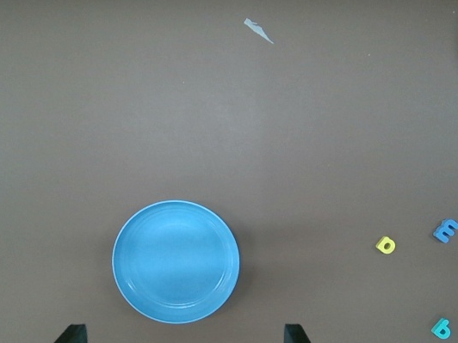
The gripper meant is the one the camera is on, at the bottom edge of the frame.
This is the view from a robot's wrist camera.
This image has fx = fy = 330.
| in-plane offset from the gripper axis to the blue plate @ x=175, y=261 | left 4.3 centimetres and down 6.1 centimetres |
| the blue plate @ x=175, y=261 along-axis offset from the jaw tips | 37.0 centimetres |
